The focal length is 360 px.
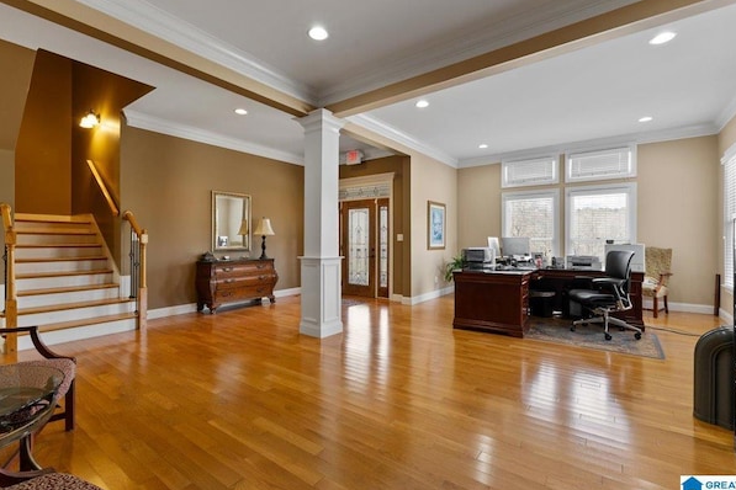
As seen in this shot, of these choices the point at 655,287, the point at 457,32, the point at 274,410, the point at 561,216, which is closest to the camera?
the point at 274,410

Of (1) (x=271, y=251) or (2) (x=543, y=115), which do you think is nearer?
(2) (x=543, y=115)

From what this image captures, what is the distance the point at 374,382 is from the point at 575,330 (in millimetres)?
3043

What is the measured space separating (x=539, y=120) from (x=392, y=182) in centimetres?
267

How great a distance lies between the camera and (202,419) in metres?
2.34

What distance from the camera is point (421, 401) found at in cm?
260

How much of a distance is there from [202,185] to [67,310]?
2.54 meters

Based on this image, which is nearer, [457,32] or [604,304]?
[457,32]

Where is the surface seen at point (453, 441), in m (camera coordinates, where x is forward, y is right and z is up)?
(2.10, 0.50, -1.15)

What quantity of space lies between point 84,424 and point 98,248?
4134mm

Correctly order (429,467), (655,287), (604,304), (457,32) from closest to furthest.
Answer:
(429,467) < (457,32) < (604,304) < (655,287)

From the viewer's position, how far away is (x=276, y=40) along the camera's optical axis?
3179 mm

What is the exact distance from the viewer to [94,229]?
576cm

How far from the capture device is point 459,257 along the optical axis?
785 cm

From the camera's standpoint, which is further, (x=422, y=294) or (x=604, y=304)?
(x=422, y=294)

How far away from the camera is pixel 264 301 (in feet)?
21.8

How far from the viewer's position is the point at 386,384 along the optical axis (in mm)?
2904

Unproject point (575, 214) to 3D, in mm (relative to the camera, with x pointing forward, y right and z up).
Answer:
(6676, 3856, 561)

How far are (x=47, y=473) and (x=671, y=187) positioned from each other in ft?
25.8

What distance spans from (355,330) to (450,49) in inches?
131

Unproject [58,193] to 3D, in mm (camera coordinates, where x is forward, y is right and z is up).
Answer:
(6554, -5734, 947)

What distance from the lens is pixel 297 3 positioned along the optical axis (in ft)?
8.84

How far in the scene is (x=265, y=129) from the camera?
223 inches
